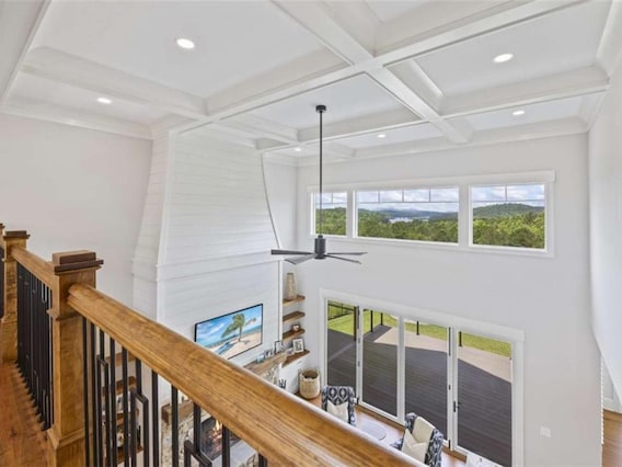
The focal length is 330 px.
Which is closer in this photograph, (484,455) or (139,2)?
(139,2)

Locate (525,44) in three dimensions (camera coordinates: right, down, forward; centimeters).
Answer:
(158, -139, 237)

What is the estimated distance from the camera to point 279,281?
6318 millimetres

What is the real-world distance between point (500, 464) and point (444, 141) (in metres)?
4.89

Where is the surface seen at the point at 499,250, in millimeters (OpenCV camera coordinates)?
(2726, 244, 4650)

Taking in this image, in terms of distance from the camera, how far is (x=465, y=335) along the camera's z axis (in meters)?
5.45

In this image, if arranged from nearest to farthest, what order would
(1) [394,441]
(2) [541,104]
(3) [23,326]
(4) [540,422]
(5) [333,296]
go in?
1. (3) [23,326]
2. (2) [541,104]
3. (4) [540,422]
4. (1) [394,441]
5. (5) [333,296]

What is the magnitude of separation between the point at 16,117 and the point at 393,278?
5.58 metres

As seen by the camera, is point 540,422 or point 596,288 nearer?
point 596,288

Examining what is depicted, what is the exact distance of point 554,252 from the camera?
4.25 meters

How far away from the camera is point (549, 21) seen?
6.89 ft

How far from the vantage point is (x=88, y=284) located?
4.08 ft

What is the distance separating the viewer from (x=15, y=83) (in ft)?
10.2

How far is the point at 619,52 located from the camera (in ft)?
7.37

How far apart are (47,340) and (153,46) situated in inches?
84.0

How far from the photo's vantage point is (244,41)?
2.38 m

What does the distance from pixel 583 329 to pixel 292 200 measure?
536 centimetres

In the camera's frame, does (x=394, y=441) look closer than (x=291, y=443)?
No

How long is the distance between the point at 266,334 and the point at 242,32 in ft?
16.4

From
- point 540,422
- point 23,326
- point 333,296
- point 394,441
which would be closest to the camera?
point 23,326

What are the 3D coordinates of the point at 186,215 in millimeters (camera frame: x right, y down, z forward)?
(-1813, -265, 4772)

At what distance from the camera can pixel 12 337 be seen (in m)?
2.23

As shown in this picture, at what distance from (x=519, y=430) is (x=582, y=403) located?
903 mm
